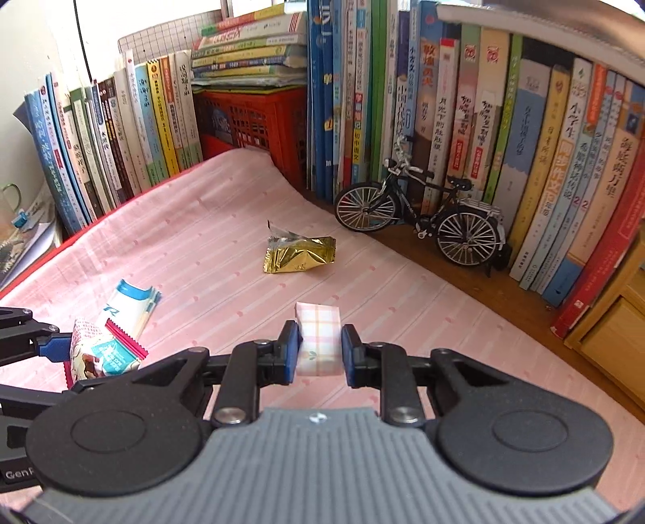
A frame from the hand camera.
Which lies at a shorter distance from the camera: the spot at pixel (224, 267) or the spot at pixel (450, 334)?
the spot at pixel (450, 334)

Compute the depth of the spot at pixel (244, 279) in camera coordinates. Use cm. No need to be exact.
29 cm

The spot at pixel (450, 334) and the spot at pixel (101, 341): distance? Use cm. No need to be exact.
25 cm

